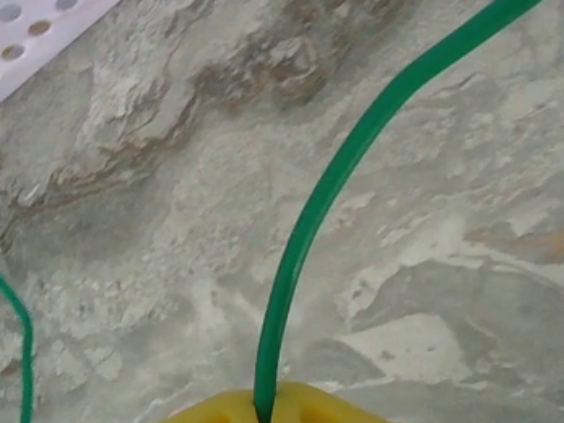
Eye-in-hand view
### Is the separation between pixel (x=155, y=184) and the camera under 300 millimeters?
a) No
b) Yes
b

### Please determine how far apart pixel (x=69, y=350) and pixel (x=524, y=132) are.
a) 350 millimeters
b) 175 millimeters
b

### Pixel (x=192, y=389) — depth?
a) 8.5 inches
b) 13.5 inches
a

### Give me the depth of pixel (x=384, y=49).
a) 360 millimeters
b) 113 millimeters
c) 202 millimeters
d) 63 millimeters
c

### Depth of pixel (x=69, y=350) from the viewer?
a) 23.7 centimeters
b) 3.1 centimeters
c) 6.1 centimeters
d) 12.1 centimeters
a

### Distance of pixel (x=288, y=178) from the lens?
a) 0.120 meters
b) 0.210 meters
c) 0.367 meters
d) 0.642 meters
b

